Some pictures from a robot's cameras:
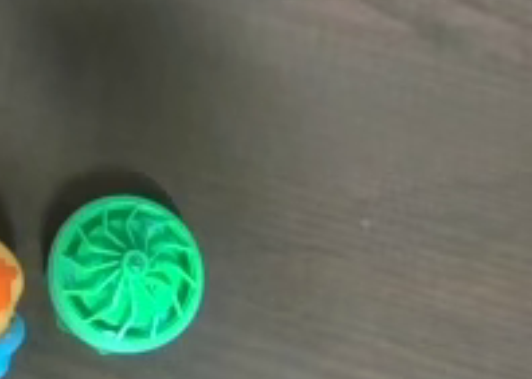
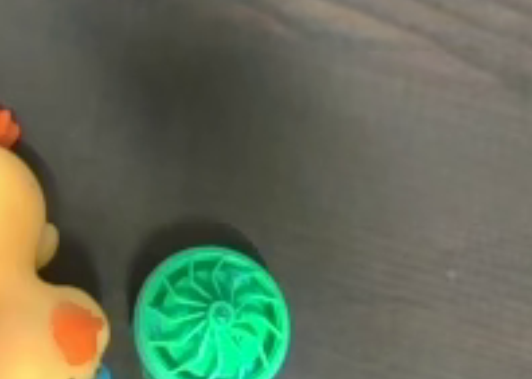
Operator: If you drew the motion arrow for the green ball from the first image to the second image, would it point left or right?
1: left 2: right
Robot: 2
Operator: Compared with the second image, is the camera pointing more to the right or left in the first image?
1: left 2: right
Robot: 2
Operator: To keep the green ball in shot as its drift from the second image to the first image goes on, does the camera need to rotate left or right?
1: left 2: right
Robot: 1
